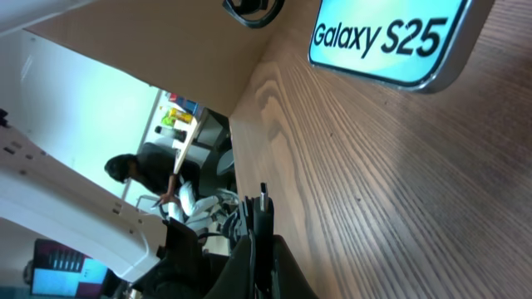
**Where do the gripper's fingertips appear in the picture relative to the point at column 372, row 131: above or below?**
Below.

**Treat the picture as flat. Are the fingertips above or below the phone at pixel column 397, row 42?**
Below.

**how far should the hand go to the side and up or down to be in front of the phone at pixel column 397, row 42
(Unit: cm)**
3.5 cm right; 6.7 cm up.

